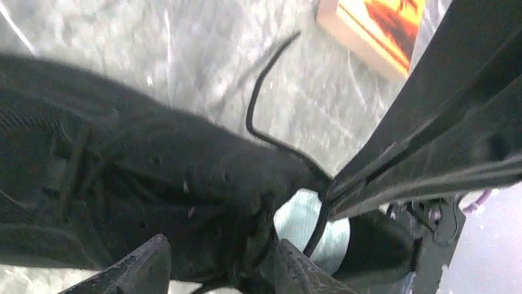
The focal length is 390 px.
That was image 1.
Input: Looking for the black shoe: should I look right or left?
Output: Left.
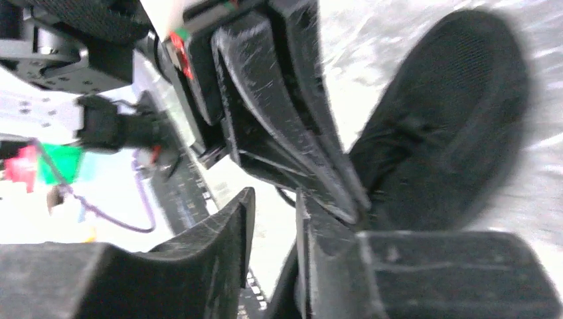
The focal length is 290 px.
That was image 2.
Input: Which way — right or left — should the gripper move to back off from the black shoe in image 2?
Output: Left.
